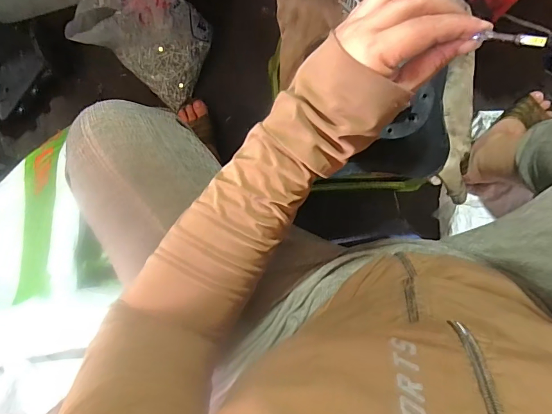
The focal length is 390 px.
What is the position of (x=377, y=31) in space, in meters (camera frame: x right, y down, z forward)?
(0.061, -0.108, 0.234)

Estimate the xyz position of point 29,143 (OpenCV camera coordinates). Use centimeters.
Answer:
(-54.0, -13.9, 77.5)

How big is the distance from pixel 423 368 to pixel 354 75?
16.2 centimetres

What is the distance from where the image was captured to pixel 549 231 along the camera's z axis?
417 millimetres

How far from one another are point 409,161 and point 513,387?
369mm

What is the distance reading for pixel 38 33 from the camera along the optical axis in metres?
0.650

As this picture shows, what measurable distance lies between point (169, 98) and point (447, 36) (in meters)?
0.603

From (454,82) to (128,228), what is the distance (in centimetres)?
44.5

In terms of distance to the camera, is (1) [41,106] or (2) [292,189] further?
(1) [41,106]

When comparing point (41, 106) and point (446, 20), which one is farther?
point (41, 106)

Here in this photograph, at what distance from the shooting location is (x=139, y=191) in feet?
1.042

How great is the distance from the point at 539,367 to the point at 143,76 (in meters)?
0.696

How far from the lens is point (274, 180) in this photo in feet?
0.897

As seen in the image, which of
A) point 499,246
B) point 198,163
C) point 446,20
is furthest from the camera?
point 499,246

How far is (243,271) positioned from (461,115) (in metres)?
0.387

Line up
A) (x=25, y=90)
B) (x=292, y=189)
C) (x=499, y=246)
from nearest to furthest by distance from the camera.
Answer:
(x=292, y=189) → (x=499, y=246) → (x=25, y=90)

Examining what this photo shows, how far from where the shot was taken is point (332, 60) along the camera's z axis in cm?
24.7

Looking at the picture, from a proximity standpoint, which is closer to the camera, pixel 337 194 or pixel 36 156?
pixel 36 156

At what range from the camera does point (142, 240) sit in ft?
1.101

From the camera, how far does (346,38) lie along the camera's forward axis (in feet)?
0.783

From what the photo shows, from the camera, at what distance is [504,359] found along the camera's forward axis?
21.0cm

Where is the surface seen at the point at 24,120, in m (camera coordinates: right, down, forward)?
(-0.531, -0.183, 0.742)

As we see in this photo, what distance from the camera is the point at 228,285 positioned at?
0.299m
